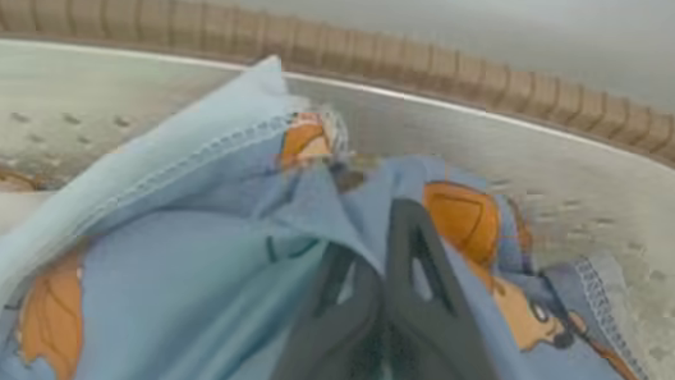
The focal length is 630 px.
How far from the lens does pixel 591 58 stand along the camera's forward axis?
0.635ft

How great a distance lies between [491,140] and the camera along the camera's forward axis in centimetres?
15.9

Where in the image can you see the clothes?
(136, 326)

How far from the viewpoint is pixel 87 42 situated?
12.9cm

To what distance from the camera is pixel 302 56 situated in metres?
0.134

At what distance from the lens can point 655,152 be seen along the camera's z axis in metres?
0.148

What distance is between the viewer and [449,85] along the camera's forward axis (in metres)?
0.140

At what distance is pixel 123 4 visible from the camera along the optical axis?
12.8 centimetres

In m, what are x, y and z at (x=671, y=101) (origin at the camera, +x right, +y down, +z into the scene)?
(0.125, -0.032, 0.222)

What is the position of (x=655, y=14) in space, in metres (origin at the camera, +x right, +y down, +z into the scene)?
(0.086, -0.047, 0.159)

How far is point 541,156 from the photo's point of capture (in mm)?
162
